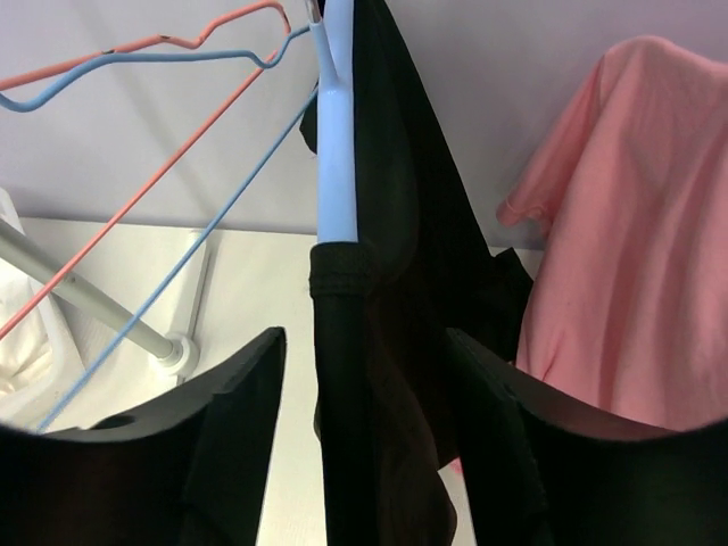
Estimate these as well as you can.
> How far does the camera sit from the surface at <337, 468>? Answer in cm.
10.9cm
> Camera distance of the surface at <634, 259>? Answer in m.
0.339m
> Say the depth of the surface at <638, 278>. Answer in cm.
32.5cm
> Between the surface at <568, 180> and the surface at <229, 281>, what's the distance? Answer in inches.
18.2in
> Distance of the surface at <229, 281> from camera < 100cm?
Yes
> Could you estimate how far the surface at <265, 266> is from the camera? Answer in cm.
64.6cm
